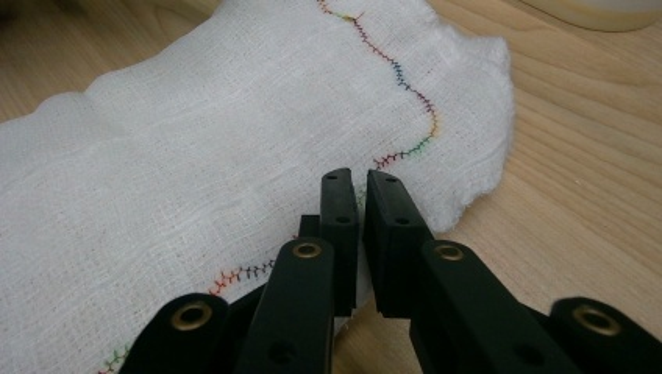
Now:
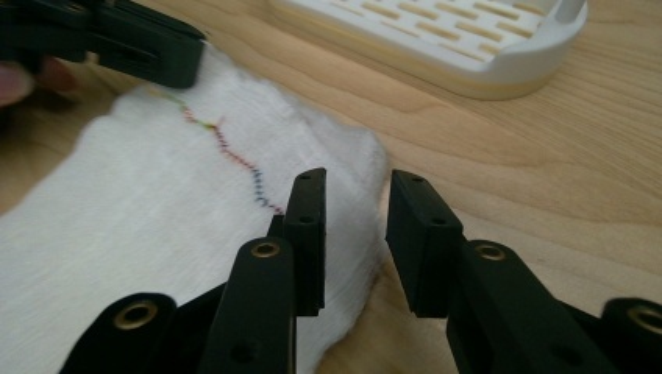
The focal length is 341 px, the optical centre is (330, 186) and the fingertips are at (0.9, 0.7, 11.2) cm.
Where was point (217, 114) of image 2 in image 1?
[356, 9]
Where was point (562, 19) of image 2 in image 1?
out of view
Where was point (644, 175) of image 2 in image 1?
out of view
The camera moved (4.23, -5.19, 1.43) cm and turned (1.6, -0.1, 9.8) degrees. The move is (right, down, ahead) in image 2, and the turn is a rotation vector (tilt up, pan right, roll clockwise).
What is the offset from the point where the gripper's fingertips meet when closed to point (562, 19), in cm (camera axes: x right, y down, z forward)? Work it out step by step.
In image 1: out of view, so can't triangulate
Estimated depth ~ 13.0 cm
Right of the camera ~ 9.0 cm
Down from the camera ~ -6.5 cm
Offset = (right, down, depth) - fingertips = (9.0, -6.5, 13.0) - (0.9, 0.7, 11.2) = (8.1, -7.2, 1.8) cm
Between the fingers? no
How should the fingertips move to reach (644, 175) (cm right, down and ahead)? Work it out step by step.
In image 1: out of view, so can't triangulate
Estimated depth ~ 12.4 cm
Right of the camera = (x - centre x) * depth / focal length = (644 - 330) * 12.4 / 341 = 11.4 cm
Down from the camera = (y - centre y) * depth / focal length = (175 - 186) * 12.4 / 341 = -0.4 cm
Offset = (right, down, depth) - fingertips = (11.4, -0.4, 12.4) - (0.9, 0.7, 11.2) = (10.5, -1.1, 1.2) cm
Between the fingers? no
